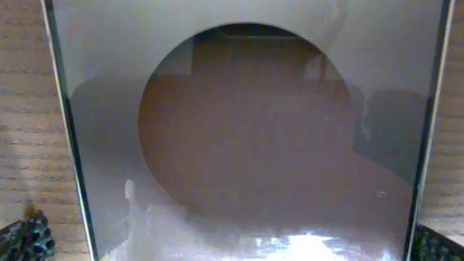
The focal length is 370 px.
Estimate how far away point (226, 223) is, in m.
0.086
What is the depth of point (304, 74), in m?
0.075
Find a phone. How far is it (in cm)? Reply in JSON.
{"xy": [248, 27], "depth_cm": 7.1}
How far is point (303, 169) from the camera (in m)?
0.081
